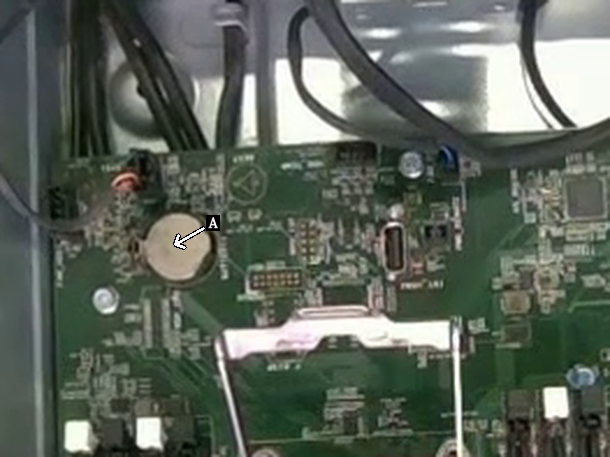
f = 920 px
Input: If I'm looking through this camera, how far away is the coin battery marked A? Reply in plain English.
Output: That's 27.3 cm.
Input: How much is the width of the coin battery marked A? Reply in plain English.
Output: Maybe 2.2 cm.
